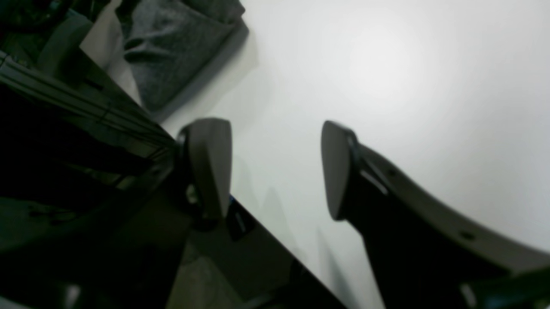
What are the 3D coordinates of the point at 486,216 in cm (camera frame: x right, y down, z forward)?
(12.2, 3.5, 13.4)

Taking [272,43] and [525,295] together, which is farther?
[272,43]

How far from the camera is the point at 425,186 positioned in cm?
15.2

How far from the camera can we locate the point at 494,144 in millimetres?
144

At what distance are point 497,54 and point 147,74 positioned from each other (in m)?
0.321

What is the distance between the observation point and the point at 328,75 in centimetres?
21.4

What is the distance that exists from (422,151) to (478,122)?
37 millimetres

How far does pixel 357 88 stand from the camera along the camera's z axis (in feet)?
0.648

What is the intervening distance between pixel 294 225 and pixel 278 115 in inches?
4.03

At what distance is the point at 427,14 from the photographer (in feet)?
0.627

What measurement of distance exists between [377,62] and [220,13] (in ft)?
0.575

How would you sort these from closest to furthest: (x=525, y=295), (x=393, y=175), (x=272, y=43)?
(x=525, y=295) → (x=393, y=175) → (x=272, y=43)

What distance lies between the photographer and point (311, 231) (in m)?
0.175

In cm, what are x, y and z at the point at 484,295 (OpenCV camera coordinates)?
(3.6, 2.4, 4.0)

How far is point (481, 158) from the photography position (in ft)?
0.474

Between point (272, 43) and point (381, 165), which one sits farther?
point (272, 43)

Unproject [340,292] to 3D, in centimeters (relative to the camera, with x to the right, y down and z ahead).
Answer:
(4.3, 9.0, 15.4)

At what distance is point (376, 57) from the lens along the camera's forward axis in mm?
199

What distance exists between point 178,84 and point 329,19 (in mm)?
187

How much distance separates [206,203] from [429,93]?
17.2 cm

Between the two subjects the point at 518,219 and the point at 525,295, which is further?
the point at 518,219

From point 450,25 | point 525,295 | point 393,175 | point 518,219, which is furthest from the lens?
point 450,25

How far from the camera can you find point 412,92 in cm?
17.6
